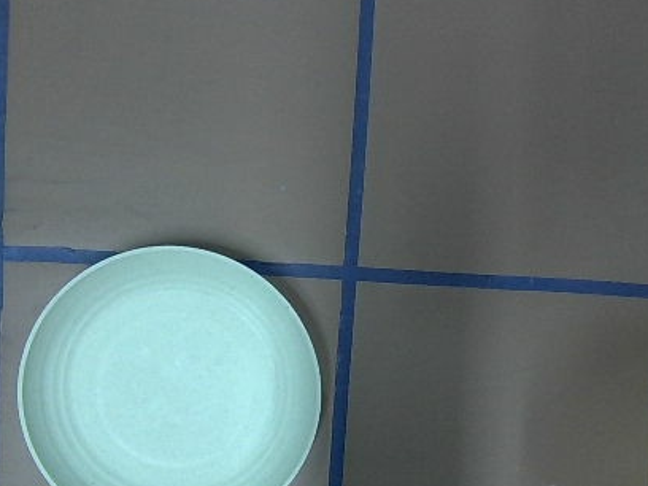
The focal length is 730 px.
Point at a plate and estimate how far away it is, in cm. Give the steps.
Location: (170, 389)
Edge pixels: (16, 393), (321, 393)
Size in pixels = 321 - 16 = 305 px
Physical size: about 20.2 cm
Depth = focal length * physical size / size in pixels = 730 * 20.2 / 305 = 48.3 cm
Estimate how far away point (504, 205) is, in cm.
52.3
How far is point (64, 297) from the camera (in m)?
0.482
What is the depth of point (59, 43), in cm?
49.2
